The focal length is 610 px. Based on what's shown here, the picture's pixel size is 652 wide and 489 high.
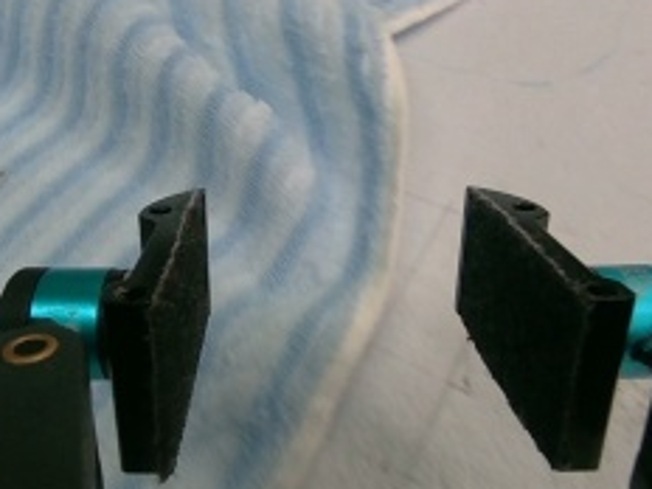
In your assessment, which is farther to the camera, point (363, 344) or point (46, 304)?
point (363, 344)

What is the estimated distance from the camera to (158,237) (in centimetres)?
8.5

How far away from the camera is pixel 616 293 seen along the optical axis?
0.242 ft

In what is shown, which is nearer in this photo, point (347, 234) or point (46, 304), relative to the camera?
point (46, 304)

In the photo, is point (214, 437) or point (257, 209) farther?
point (257, 209)

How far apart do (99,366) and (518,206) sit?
2.58 inches

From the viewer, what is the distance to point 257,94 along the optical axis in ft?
0.62

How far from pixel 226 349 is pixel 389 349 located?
39mm

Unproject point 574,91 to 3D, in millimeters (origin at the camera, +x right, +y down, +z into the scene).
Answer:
(80, -50, 204)

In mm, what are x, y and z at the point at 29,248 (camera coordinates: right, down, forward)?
(-83, 1, 165)

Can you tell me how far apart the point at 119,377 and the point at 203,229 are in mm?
46

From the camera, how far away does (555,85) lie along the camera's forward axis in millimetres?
205

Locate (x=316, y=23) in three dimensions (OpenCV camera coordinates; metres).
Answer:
(-0.003, -0.069, 0.189)

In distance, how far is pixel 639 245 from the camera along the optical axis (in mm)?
167

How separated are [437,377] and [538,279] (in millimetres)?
68

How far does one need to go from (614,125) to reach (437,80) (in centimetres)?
5.6

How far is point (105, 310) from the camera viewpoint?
71mm

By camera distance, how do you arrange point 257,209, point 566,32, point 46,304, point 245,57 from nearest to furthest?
point 46,304, point 257,209, point 245,57, point 566,32

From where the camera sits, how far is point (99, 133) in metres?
0.19

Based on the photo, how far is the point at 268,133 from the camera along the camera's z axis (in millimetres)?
172

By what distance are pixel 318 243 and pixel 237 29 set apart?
0.08 m

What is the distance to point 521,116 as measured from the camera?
19.7 centimetres

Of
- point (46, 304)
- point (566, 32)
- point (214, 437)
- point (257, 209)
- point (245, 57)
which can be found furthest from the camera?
point (566, 32)
